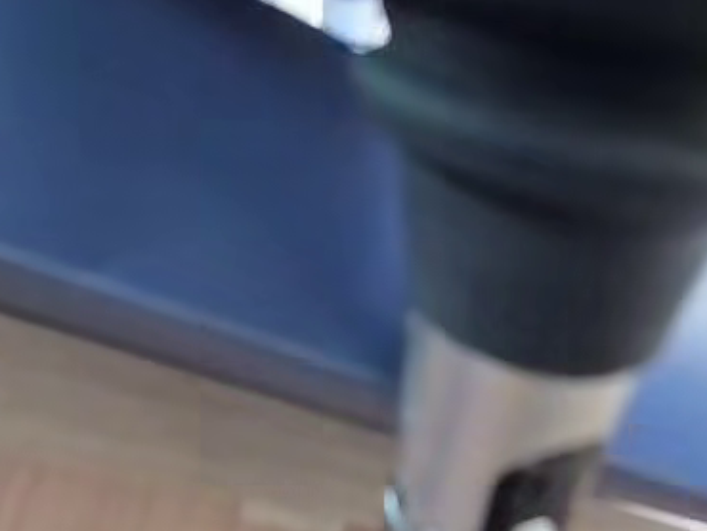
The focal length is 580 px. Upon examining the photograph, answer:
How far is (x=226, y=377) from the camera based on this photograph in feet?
0.272

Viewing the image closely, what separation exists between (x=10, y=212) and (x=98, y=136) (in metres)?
0.013

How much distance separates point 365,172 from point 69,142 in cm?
3.9

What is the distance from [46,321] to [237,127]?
3.5 centimetres

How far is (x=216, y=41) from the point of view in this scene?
0.075 metres

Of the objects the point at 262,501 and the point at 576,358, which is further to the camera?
the point at 262,501

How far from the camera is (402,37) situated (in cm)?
5.1

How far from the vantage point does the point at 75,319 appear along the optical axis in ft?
0.253

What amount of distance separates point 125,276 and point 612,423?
0.060 metres

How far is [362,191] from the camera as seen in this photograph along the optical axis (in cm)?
8.2

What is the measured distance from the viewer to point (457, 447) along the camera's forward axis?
6.8cm

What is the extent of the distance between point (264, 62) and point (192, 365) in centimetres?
4.3

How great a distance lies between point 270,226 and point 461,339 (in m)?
0.030

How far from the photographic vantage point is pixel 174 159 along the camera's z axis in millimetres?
73

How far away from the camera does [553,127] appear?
48 mm

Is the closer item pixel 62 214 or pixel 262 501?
pixel 62 214

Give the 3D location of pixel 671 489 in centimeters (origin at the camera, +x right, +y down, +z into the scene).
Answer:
(5.4, 3.8, 10.4)

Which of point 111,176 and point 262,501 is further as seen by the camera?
point 262,501

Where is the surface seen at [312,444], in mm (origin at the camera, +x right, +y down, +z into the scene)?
(-7, 28, 94)

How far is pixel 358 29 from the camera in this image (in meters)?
0.108

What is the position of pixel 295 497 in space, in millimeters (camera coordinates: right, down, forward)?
(-9, 36, 94)
